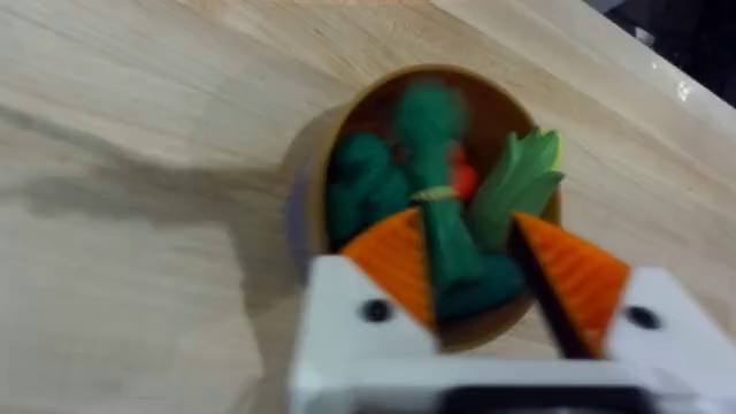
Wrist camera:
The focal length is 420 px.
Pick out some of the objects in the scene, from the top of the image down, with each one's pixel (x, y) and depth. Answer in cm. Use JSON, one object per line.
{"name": "brown bowl", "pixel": [493, 113], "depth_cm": 22.9}
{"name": "green toy vegetable", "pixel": [430, 117], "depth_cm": 20.3}
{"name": "green toy vegetable", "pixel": [523, 179], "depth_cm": 21.3}
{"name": "red toy vegetable", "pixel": [464, 179], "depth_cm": 23.5}
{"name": "green toy vegetable", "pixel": [363, 188], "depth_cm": 19.5}

